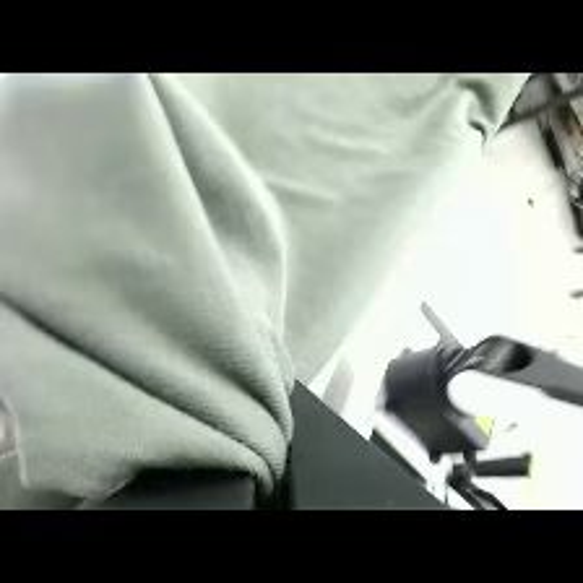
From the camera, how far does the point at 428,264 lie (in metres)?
0.941

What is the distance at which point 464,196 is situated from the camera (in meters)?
1.074

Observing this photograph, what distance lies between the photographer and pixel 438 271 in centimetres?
95.3

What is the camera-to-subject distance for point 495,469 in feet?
2.830

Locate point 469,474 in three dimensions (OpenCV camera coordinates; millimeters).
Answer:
(258, 227, 815)

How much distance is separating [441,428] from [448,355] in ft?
0.292

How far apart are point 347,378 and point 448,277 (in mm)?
307

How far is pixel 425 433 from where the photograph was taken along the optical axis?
765mm

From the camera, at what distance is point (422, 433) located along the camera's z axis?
0.768 metres

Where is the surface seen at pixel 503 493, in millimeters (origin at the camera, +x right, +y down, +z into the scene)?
(317, 263, 854)

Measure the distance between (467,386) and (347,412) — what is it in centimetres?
14.0

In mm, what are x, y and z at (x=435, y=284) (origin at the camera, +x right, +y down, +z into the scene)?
(245, -24, 934)

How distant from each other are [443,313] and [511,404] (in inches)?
10.68

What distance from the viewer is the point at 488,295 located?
103.6cm

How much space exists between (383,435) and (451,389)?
103 mm

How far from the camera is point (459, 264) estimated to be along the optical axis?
1.001 metres

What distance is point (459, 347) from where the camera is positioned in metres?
0.738
